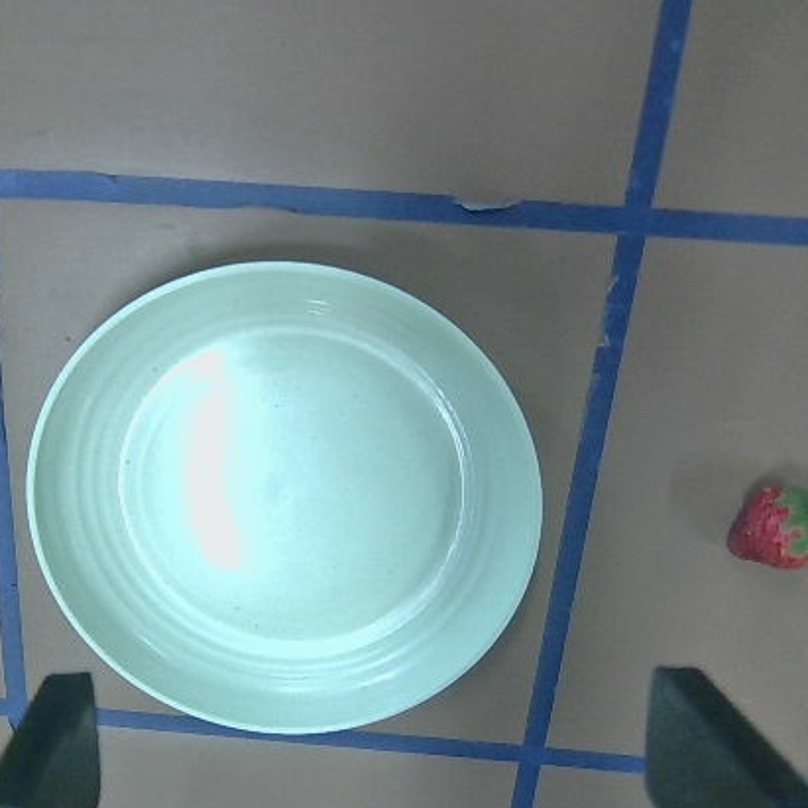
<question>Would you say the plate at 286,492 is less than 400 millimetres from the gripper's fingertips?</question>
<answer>Yes.</answer>
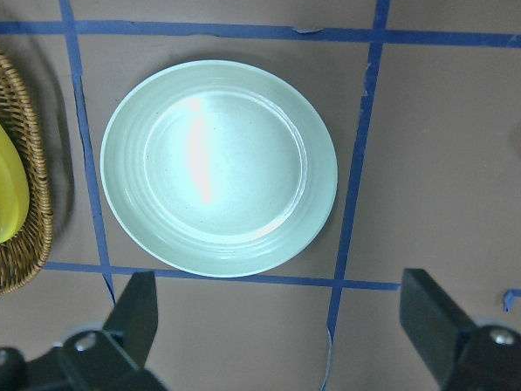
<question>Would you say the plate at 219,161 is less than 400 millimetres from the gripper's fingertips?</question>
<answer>Yes.</answer>
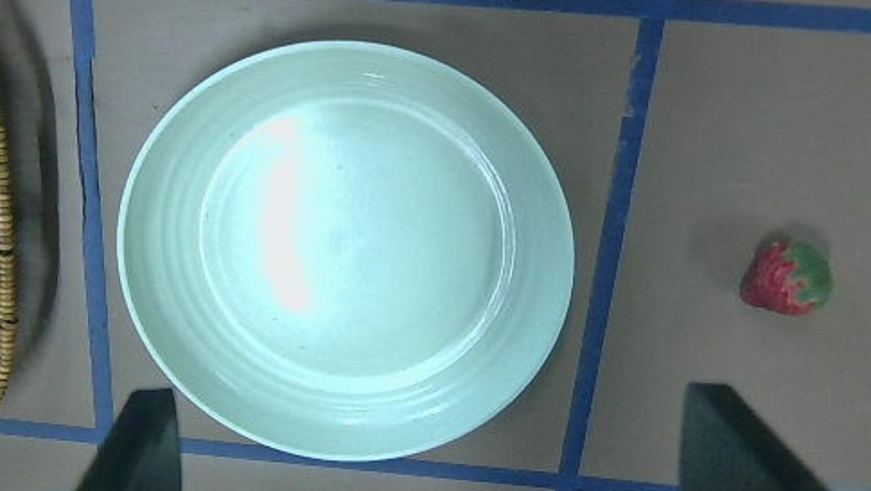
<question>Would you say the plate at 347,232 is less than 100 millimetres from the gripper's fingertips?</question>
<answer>No.</answer>
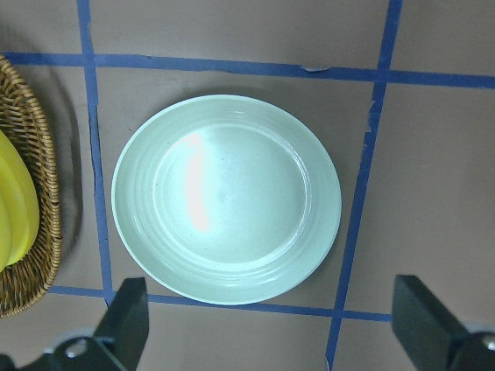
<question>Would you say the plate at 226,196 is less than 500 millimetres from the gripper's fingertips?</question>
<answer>Yes.</answer>
